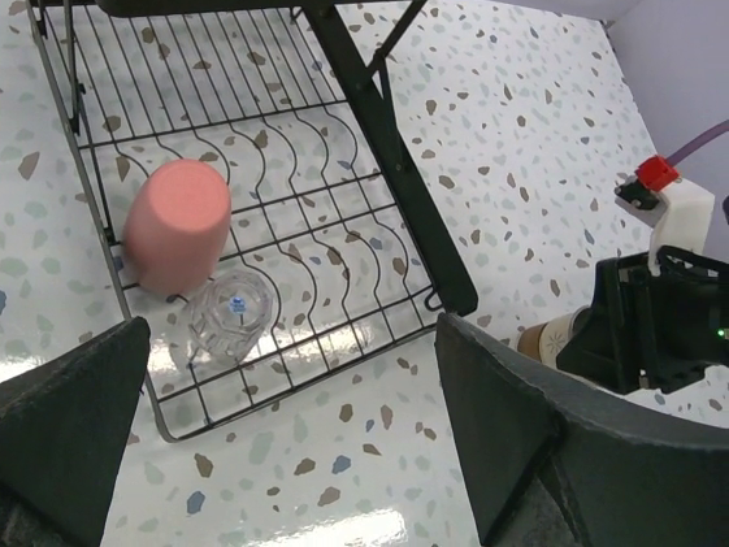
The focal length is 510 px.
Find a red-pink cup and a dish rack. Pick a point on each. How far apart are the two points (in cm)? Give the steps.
Red-pink cup: pixel (176, 229), depth ≈ 31.3 cm
Dish rack: pixel (213, 53), depth ≈ 52.9 cm
Gap in the image plane ≈ 18.9 cm
Depth gap = 52.9 - 31.3 = 21.6 cm
Straight-line distance = √(gap in the image plane² + depth gap²) = √(18.9² + 21.6²) = 28.7 cm
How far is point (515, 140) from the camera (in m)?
0.649
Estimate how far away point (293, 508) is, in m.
0.398
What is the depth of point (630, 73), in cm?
84.7
